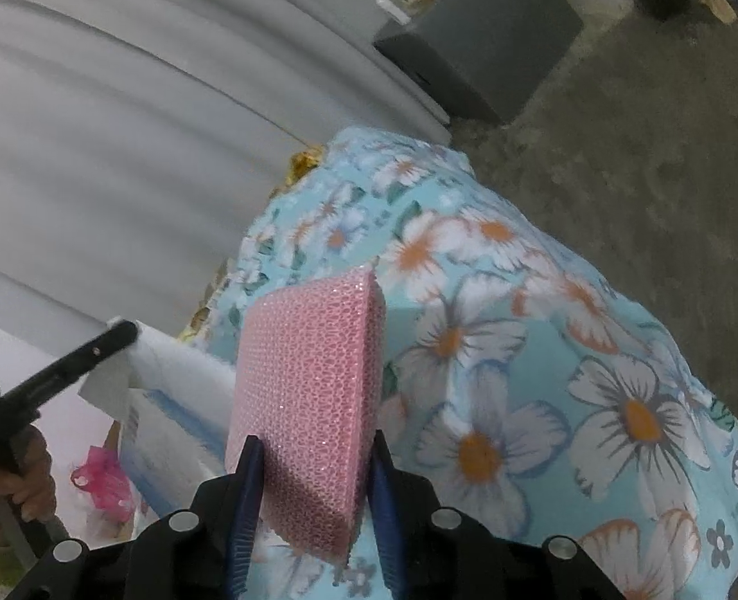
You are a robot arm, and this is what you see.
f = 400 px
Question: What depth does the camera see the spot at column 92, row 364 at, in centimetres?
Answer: 22.2 centimetres

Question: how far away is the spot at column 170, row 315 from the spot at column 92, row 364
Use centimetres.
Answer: 117.2 centimetres

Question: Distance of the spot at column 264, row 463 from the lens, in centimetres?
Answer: 10.9 centimetres

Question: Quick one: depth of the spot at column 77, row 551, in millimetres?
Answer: 51 millimetres

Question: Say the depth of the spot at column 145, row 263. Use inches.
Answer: 45.7 inches

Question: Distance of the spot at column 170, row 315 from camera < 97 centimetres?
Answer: No

